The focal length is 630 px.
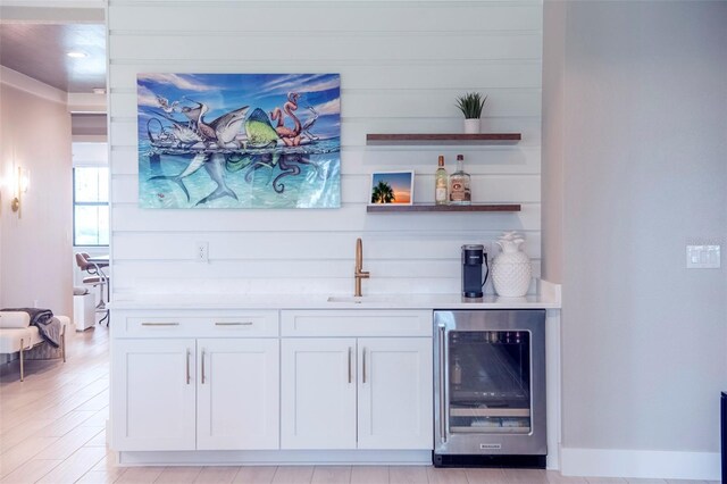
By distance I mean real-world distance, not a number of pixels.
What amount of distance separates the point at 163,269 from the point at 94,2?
6.05ft

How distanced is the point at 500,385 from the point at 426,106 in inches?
62.8

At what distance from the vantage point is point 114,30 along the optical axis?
11.7ft

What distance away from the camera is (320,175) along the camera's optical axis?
3.60 metres

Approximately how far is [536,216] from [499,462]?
1354 millimetres

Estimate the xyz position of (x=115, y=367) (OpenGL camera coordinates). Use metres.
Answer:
(-1.26, -0.64, -3.22)

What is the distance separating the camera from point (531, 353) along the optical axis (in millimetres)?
3211

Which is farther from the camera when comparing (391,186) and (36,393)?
(36,393)

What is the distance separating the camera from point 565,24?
10.4 feet

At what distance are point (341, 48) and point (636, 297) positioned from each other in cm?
208

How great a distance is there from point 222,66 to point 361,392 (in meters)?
1.98

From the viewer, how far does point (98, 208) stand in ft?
35.8

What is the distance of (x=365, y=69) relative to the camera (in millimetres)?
3617

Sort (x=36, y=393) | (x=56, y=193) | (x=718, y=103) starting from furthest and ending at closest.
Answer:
(x=56, y=193) → (x=36, y=393) → (x=718, y=103)

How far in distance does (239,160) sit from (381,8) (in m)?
1.18

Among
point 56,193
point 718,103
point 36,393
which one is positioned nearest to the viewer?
point 718,103

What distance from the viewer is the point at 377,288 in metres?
3.65

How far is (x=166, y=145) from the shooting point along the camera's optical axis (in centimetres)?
360

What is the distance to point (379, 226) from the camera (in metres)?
3.64

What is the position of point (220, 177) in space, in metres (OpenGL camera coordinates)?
(-0.81, 0.37, -3.61)

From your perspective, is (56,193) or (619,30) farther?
(56,193)

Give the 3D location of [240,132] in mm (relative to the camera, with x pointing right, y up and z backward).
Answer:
(-701, 623, -3605)

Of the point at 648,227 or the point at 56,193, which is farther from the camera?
the point at 56,193
